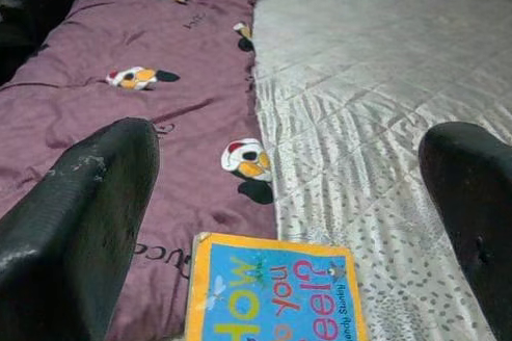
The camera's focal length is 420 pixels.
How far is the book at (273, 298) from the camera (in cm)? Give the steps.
Physical span ≈ 18.4 cm
Edge pixels: (189, 298), (358, 298)
Apparent span = 358 − 189 = 169 px
Distance from the camera = focal length × physical span / apparent span = 420 × 18.4 / 169 = 45.7 cm
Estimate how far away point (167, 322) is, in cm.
41.7
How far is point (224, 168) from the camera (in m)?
0.622
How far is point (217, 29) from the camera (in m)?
1.018
